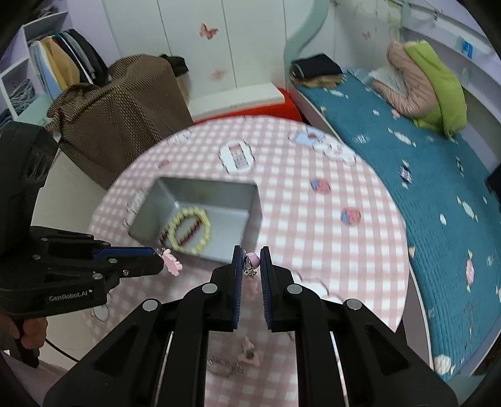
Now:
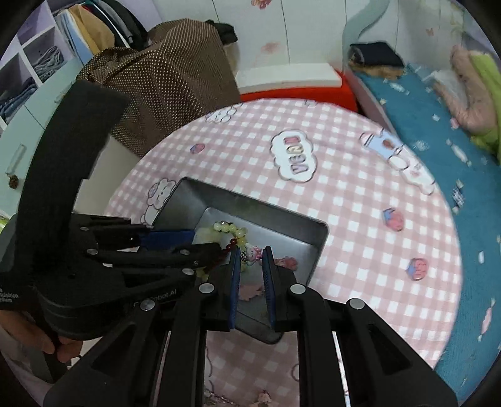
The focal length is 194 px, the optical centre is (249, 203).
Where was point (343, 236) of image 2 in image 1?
[280, 203]
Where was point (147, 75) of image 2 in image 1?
[112, 110]
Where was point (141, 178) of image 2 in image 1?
[119, 193]
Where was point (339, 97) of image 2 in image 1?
[284, 111]
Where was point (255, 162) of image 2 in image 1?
[208, 166]
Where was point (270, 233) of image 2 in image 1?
[224, 210]
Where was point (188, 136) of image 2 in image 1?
[155, 156]
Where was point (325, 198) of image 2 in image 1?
[263, 180]
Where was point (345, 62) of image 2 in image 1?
[288, 79]
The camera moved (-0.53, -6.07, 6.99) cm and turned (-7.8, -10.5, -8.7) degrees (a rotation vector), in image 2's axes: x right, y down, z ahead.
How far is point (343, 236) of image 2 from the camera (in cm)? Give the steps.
Same point in image 1: (280, 203)
Lens distortion: too large to triangulate
Estimated depth ≈ 18.6 cm
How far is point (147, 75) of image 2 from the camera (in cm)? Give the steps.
Same point in image 1: (112, 110)
Lens distortion: too large to triangulate
Estimated depth ≈ 46.6 cm
